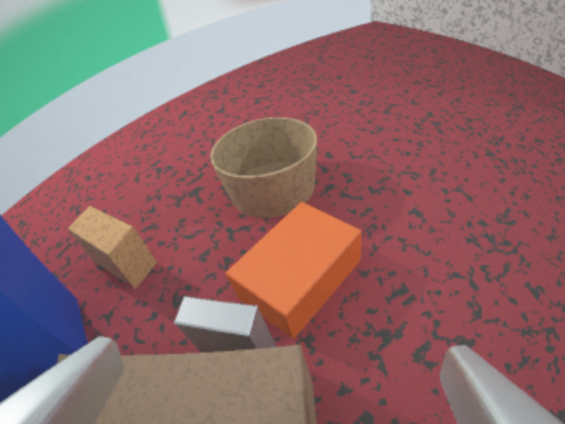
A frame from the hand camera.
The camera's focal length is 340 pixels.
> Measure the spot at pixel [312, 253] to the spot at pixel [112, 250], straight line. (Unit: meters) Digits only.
0.127
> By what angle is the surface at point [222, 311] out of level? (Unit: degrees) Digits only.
1
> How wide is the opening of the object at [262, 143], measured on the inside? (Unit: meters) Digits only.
0.076
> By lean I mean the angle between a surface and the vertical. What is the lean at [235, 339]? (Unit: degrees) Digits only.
1
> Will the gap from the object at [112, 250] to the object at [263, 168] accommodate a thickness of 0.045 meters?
Yep.
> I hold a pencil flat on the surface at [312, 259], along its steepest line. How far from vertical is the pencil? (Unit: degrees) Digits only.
90
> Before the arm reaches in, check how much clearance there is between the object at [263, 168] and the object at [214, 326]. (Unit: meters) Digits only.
0.096
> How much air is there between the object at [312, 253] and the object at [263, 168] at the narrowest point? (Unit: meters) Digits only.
0.020
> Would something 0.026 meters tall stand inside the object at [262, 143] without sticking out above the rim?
Yep.
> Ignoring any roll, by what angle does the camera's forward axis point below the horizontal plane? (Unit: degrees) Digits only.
44
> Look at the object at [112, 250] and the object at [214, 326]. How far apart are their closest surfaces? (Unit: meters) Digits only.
0.082
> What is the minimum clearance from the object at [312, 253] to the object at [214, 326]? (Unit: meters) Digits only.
0.011
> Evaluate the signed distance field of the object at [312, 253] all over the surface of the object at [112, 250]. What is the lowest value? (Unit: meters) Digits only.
0.075
